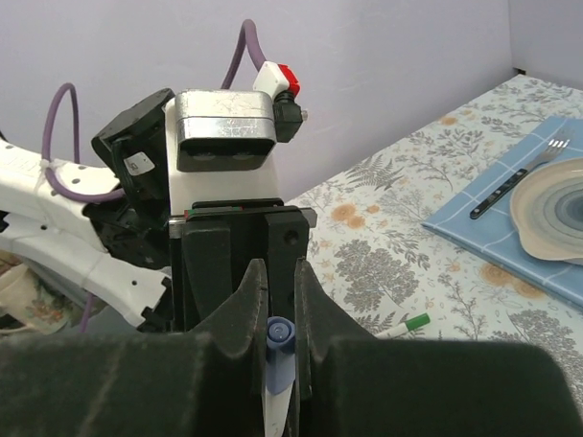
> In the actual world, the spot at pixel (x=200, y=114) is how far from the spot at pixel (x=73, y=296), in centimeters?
75.1
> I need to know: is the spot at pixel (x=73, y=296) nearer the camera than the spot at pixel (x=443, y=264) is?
no
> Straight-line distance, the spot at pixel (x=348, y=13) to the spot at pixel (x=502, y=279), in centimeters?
50.3
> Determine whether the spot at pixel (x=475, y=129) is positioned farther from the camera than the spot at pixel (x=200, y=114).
yes
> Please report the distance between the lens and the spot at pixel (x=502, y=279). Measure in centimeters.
46.9
